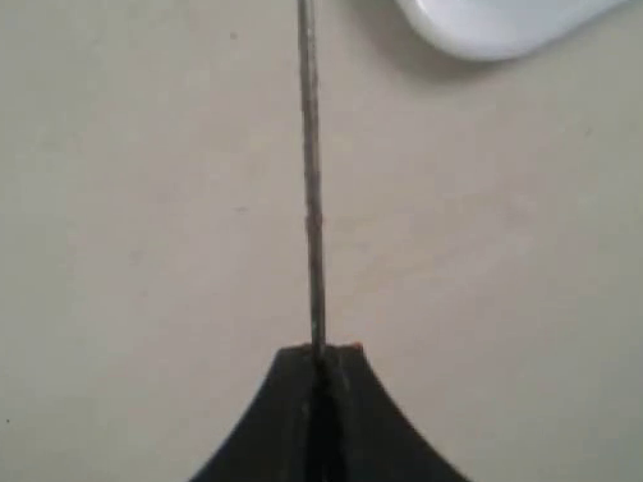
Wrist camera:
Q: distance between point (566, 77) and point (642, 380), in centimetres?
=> Around 11.0cm.
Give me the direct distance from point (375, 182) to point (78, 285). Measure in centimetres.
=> I'd say 13.0cm.
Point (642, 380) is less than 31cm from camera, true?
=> Yes
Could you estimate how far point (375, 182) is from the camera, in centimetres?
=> The camera is 22.8cm from point (375, 182).
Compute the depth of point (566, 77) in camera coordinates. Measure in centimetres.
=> Maybe 21.0cm.
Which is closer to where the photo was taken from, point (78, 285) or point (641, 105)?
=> Closer: point (641, 105)
